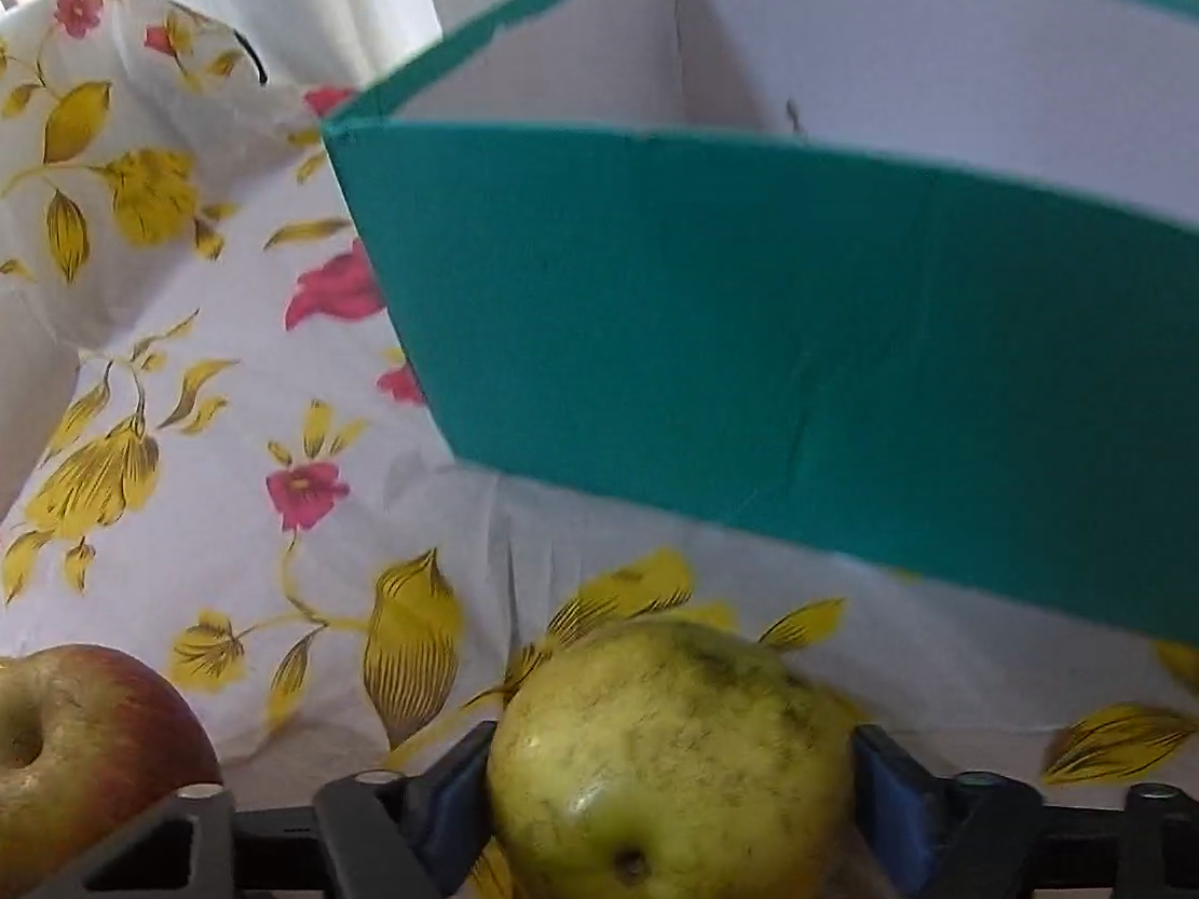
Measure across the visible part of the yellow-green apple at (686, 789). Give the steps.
Real size ~ 5.0 cm
Opposite edges: (488, 789), (852, 789)
Size in the image = 852 - 488 = 364 px
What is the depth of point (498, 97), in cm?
19.5
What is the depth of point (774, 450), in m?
0.171
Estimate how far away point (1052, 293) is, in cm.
11.3
